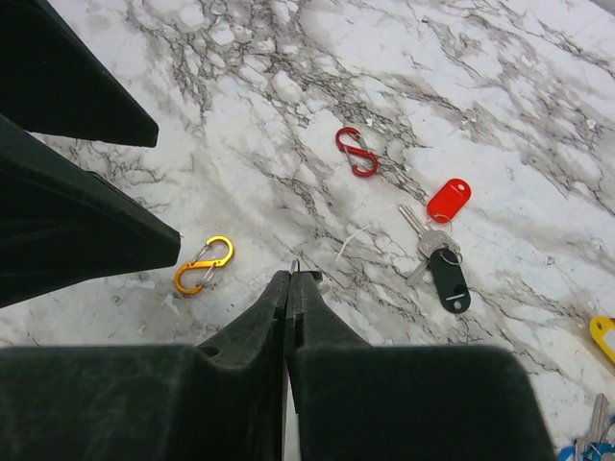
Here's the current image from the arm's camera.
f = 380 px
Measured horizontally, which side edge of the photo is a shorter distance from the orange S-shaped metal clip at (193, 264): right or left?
left
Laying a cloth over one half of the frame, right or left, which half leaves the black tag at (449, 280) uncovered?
left
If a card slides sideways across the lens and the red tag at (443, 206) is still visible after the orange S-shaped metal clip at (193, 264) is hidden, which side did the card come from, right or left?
left
